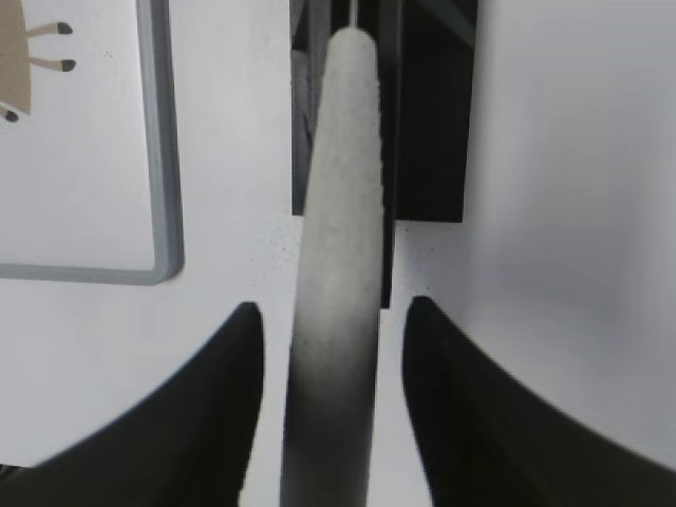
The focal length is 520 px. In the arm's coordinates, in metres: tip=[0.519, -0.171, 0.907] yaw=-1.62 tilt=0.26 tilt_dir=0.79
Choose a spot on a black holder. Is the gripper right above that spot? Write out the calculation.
Black holder: pixel (434, 128)
Where the gripper would land: (335, 342)
Gap right in the image ~ 0.022 m
Gap up in the image ~ 0.043 m
Image right, in the arm's axes = (cos(yaw), sin(yaw)) = (cos(-1.62), sin(-1.62)) = (-0.049, -0.999)
Image up, in the arm's axes = (-sin(yaw), cos(yaw)) = (0.999, -0.049)
Move = gap right * image right + gap up * image up = 0.022 * (-0.049, -0.999) + 0.043 * (0.999, -0.049) = (0.042, -0.024) m
Goal = tip + move = (0.519, -0.171) + (0.042, -0.024) = (0.561, -0.195) m
Distance to move = sqrt(0.042**2 + (-0.024)**2) = 0.048 m
Lined up (within 0.02 m)? 0.048 >= 0.02, so no
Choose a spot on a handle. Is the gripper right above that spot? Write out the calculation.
Handle: pixel (338, 212)
Where the gripper would land: (335, 342)
Gap right in the image ~ 0.002 m
Gap up in the image ~ 0.034 m
Image right, in the arm's axes = (cos(yaw), sin(yaw)) = (cos(-1.62), sin(-1.62)) = (-0.049, -0.999)
Image up, in the arm's axes = (-sin(yaw), cos(yaw)) = (0.999, -0.049)
Move = gap right * image right + gap up * image up = 0.002 * (-0.049, -0.999) + 0.034 * (0.999, -0.049) = (0.034, -0.004) m
Goal = tip + move = (0.519, -0.171) + (0.034, -0.004) = (0.553, -0.175) m
Distance to move = sqrt(0.034**2 + (-0.004)**2) = 0.034 m
Lined up (within 0.02 m)? 0.034 >= 0.02, so no
